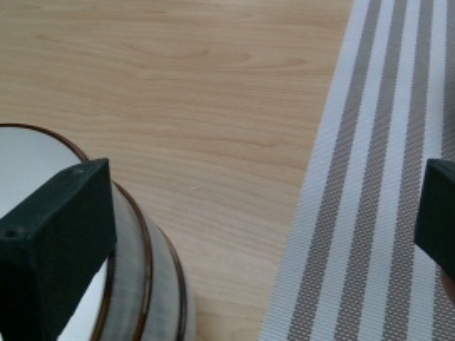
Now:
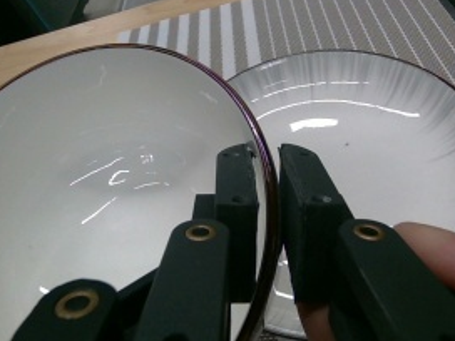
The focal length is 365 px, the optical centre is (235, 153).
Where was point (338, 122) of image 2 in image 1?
out of view
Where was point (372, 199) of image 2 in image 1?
out of view
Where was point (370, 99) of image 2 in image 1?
out of view
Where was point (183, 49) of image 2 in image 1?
out of view
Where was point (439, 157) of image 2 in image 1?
out of view
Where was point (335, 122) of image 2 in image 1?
out of view
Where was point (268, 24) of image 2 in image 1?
out of view
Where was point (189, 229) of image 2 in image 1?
on the gripper
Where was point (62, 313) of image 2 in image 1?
on the gripper
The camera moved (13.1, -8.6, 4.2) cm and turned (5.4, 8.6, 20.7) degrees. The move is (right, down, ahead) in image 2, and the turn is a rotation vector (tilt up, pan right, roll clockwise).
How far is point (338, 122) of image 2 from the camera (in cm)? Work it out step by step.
In image 1: out of view, so can't triangulate
Estimated depth ~ 23.8 cm
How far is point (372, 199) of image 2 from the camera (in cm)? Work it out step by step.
In image 1: out of view, so can't triangulate
Estimated depth ~ 20.4 cm
